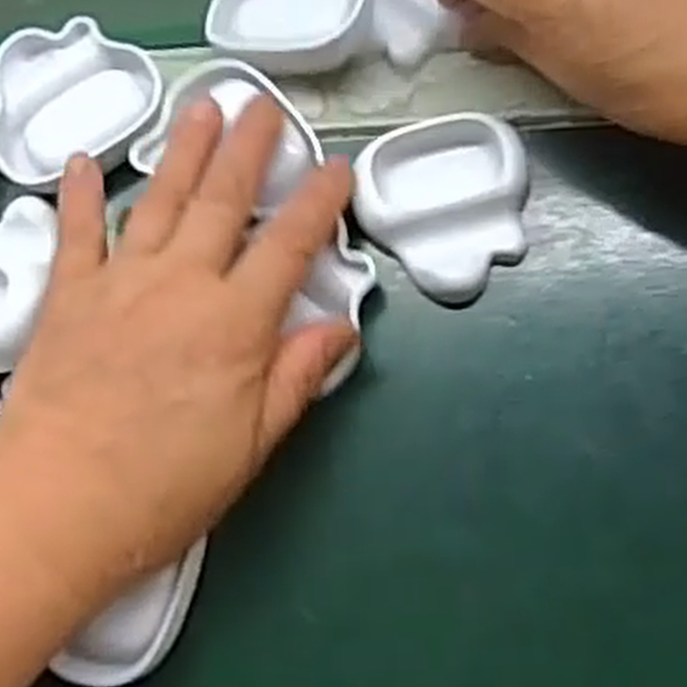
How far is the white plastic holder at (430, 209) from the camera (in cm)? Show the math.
Opposite edges: (450, 114), (450, 306)
Physical span: about 6.6 cm
Span in the image = 306 - 114 = 192 px
Focal length: about 1090 px
Depth = focal length * physical span / span in the image = 1090 * 6.6 / 192 = 37.5 cm
